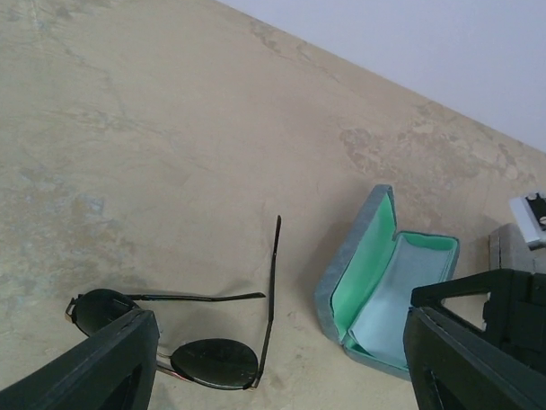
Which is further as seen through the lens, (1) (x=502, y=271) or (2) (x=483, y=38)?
(2) (x=483, y=38)

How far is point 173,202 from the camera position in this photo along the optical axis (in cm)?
32.9

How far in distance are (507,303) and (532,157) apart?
0.54 meters

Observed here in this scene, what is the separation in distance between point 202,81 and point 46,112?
17.1 cm

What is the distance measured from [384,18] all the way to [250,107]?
0.825 feet

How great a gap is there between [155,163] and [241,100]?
0.473 ft

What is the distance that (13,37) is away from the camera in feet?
1.17

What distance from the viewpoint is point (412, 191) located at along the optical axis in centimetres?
46.1

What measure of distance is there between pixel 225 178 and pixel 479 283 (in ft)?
0.80

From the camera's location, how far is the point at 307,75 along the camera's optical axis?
1.649 ft

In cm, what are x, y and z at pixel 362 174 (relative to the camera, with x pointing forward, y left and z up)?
(44.1, -11.3, 3.8)

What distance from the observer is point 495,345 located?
0.22 m

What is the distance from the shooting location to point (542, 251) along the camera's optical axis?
0.802 feet

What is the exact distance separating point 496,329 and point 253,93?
355 mm

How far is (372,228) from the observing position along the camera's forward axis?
338 mm

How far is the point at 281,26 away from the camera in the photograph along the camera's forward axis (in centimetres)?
53.4

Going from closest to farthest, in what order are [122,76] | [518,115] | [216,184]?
1. [216,184]
2. [122,76]
3. [518,115]

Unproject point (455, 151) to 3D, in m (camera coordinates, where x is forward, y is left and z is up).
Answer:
(0.547, -0.288, 0.084)

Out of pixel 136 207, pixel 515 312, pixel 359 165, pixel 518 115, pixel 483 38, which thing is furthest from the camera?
pixel 518 115

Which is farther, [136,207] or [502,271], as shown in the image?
[136,207]

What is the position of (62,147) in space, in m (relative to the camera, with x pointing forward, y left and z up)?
(0.316, 0.190, 0.052)

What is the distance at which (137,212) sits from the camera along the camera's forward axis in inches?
12.31

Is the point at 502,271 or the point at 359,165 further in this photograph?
the point at 359,165
